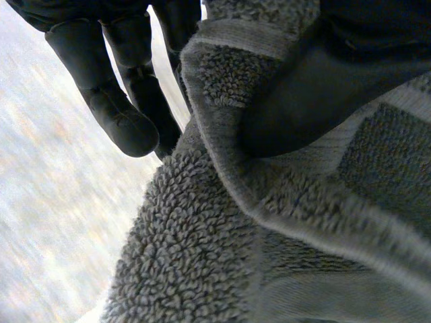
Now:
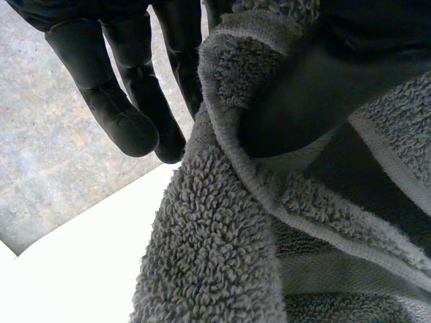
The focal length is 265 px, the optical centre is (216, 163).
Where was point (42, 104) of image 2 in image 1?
[66, 209]
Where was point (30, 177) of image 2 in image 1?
[49, 279]
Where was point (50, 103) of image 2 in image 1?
[74, 207]
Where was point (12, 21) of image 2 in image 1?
[49, 143]
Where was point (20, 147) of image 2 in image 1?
[43, 250]
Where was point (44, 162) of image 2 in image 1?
[64, 262]
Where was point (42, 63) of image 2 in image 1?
[70, 174]
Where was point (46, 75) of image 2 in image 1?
[72, 184]
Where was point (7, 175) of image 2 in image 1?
[28, 278]
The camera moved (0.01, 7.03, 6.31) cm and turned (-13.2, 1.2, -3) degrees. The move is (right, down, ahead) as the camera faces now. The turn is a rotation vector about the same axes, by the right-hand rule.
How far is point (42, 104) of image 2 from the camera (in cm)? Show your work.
In image 1: (66, 209)
Lens distortion: small
With the camera's turn undone = (66, 209) rotated by (13.2, -1.2, 3) degrees = (59, 140)
Parallax in y = 140 - 104 = 36 px
Pixels from centre = 140 - 163 = -23 px
Depth = (focal length * move down - pixels from centre * move ahead) / parallax = (265 * 7.03 - (-23) * 6.31) / 36 = (1862.95 - (-145.13)) / 36 = 2008.08 / 36 = 55.8 cm
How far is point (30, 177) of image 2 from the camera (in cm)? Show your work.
In image 1: (49, 279)
Lens distortion: small
With the camera's turn undone = (49, 279) rotated by (13.2, -1.2, 3) degrees = (48, 205)
Parallax in y = 205 - 177 = 28 px
Pixels from centre = 205 - 163 = 42 px
Depth = (focal length * move down - pixels from centre * move ahead) / parallax = (265 * 7.03 - 42 * 6.31) / 28 = (1862.95 - 265.02) / 28 = 1597.93 / 28 = 57.1 cm
